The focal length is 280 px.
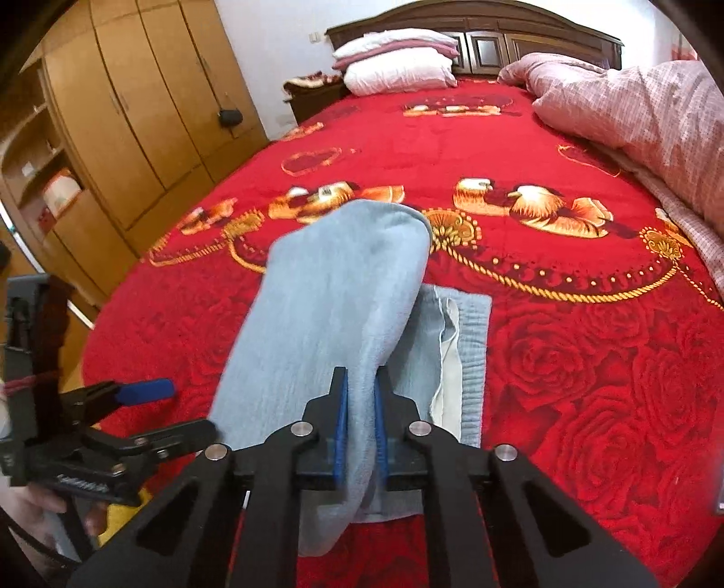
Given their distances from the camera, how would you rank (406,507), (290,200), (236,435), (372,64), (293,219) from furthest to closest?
(372,64)
(290,200)
(293,219)
(236,435)
(406,507)

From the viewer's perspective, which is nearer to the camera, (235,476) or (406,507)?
(235,476)

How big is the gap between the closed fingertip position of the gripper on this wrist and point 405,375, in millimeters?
23

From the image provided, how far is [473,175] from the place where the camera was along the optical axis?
33.5 centimetres

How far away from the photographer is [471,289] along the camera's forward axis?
0.212 metres

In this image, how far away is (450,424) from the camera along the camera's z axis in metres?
0.120

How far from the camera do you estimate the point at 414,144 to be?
1.512ft

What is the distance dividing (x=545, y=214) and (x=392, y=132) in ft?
1.500

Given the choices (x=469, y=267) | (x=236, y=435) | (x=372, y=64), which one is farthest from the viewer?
(x=372, y=64)

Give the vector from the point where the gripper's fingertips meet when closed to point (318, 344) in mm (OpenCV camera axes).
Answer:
(-26, -13, 25)

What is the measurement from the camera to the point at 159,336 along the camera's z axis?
27.2cm

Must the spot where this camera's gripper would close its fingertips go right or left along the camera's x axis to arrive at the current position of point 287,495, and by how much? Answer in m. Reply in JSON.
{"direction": "left", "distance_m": 0.019}

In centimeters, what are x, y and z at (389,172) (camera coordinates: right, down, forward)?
(4.0, -19.6, 38.5)

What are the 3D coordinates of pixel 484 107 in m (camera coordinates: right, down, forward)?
(0.363, -0.585, 0.624)

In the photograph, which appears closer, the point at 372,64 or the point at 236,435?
the point at 236,435

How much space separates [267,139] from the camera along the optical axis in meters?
2.229

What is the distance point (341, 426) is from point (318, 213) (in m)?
0.312

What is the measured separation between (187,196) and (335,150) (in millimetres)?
1652

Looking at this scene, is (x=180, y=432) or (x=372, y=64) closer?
(x=180, y=432)

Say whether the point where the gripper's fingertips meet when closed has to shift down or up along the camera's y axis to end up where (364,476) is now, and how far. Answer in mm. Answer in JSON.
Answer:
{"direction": "down", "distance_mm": 35}

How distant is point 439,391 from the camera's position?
128 mm

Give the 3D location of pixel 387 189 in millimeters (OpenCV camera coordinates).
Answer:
(32, -152, 349)

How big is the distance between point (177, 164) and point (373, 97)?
1410mm

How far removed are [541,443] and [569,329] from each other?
89 mm

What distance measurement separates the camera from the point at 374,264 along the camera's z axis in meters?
0.164

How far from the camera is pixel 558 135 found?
41.8 cm

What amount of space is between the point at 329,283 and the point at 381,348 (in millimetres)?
71
